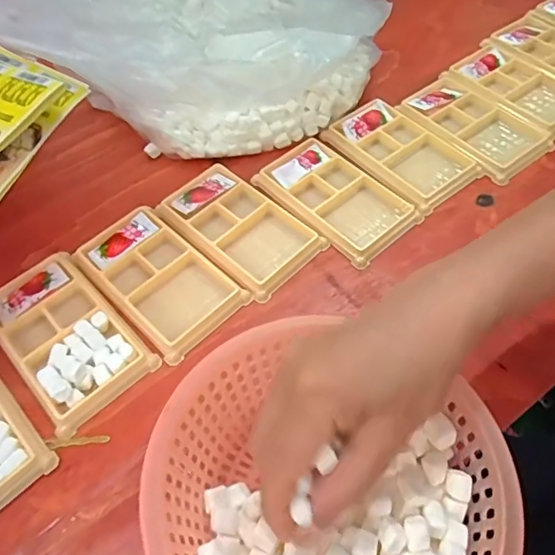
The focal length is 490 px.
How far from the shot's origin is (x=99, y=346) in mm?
354

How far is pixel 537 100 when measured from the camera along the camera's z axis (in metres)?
0.50

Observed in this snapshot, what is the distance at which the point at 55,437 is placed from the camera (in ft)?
1.07

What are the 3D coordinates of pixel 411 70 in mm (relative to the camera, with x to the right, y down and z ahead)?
(149, -230, 542)

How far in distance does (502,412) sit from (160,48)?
35.2 cm

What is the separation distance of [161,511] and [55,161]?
1.204ft

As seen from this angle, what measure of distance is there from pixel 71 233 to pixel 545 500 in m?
0.46

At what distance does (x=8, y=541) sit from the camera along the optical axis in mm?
289

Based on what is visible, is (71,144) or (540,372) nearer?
(540,372)

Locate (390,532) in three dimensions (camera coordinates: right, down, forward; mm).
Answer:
(53, 119, 229)

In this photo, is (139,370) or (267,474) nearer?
(267,474)

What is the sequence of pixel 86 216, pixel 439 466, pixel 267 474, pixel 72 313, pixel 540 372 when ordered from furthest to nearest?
pixel 86 216 > pixel 72 313 > pixel 540 372 > pixel 439 466 > pixel 267 474

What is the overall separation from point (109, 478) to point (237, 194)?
0.811ft

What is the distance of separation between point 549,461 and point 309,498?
0.30 m

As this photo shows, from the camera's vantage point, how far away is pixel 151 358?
35.1cm

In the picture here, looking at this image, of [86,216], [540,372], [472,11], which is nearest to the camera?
[540,372]

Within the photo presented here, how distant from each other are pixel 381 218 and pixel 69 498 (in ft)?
1.03

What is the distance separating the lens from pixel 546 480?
415mm

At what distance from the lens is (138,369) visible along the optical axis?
34.6cm

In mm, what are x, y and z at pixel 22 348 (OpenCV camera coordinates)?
(-187, 52, 357)

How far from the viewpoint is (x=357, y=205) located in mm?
434

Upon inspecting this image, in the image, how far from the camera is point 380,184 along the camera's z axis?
43.6cm

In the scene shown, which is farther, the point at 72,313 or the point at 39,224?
the point at 39,224
